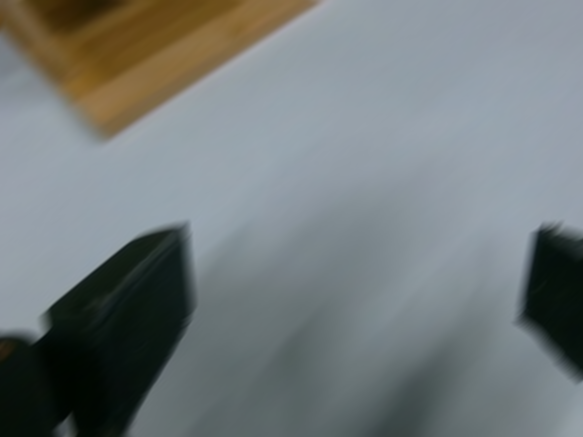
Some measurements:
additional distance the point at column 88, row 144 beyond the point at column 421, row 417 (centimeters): 6.5
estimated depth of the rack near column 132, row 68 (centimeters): 19.7
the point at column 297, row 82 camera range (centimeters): 18.8
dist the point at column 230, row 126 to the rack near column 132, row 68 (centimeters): 6.2
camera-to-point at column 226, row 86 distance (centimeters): 19.1
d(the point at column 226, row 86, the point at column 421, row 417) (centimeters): 16.1
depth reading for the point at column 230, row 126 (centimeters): 18.0
